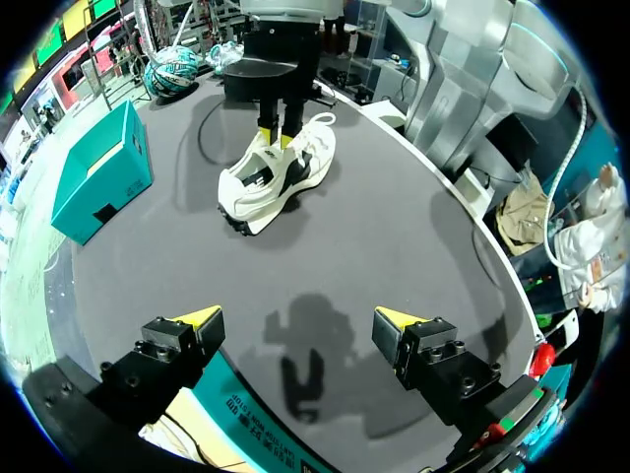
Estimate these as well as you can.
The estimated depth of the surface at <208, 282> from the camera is 320 mm.
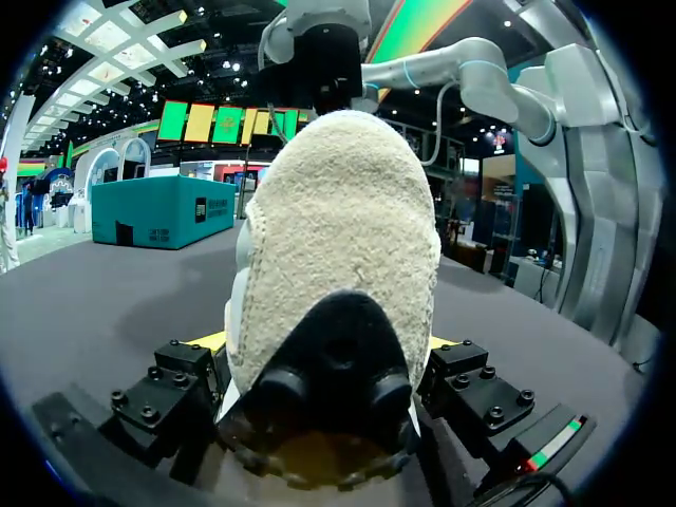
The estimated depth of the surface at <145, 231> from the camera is 326 mm.
